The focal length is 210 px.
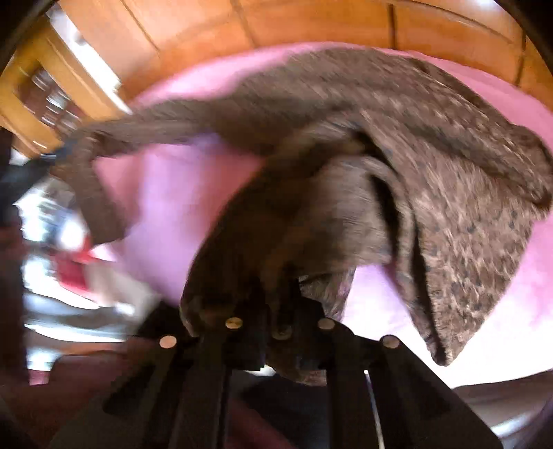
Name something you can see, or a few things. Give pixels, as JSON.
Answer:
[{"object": "brown knit garment", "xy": [432, 166]}]

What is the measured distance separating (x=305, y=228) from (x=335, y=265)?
26 mm

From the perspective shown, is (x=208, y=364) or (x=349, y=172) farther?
(x=349, y=172)

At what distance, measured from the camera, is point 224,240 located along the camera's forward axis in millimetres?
124

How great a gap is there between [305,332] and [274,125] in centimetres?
18.1

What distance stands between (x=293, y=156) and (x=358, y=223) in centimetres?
6.3

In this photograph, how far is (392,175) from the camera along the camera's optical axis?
0.116 meters

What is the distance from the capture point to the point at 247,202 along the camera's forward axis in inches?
5.23

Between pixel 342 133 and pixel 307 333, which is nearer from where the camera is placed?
pixel 307 333

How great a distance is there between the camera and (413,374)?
44 millimetres

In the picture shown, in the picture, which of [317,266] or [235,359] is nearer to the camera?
[235,359]

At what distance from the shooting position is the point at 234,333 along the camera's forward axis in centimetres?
7.2

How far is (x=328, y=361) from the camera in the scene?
2.40 inches

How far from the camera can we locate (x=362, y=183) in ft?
0.387

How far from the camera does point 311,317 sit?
0.271ft

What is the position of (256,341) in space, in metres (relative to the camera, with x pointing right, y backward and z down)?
(-0.007, -0.069, 0.040)

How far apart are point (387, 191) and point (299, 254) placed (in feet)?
0.225

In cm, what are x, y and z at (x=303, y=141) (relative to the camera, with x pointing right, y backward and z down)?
(1.9, -14.0, -6.2)
